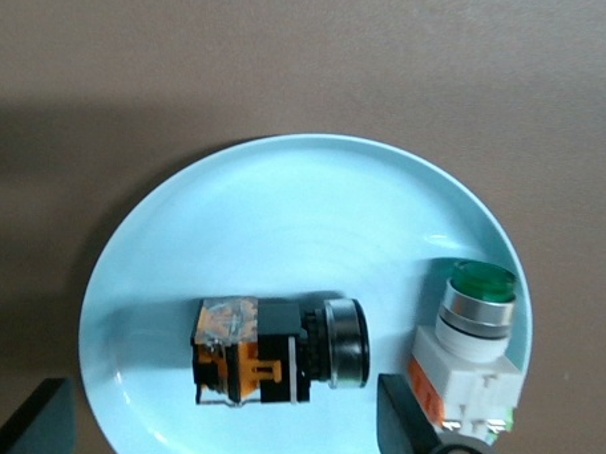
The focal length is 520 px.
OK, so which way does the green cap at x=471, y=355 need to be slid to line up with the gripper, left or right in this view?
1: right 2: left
2
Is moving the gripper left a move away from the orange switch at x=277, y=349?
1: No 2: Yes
2
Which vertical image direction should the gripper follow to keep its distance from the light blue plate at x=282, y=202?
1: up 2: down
2
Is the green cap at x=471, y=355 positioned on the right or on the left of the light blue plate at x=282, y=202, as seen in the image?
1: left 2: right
2
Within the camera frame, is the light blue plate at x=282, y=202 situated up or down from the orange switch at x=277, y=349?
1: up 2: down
1
